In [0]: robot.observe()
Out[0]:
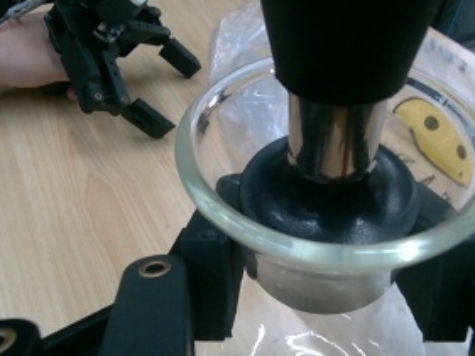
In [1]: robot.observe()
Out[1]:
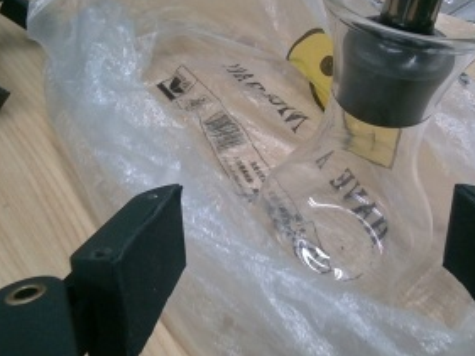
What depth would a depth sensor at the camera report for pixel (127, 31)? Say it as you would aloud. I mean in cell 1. two hundred sixty-nine millimetres
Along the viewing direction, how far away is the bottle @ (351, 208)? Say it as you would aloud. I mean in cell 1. two hundred twenty-three millimetres
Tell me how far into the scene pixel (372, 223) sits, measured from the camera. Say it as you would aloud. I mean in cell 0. sixty-seven millimetres
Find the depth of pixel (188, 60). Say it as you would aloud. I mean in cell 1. three hundred thirty-six millimetres
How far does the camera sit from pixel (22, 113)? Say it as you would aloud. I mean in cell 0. three hundred seventy-six millimetres
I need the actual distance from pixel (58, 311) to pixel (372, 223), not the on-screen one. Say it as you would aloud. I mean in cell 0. two hundred forty-two millimetres
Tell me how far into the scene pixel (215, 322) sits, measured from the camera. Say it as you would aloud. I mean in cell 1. one hundred seventy-five millimetres
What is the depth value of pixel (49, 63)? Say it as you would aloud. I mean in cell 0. three hundred thirty-four millimetres
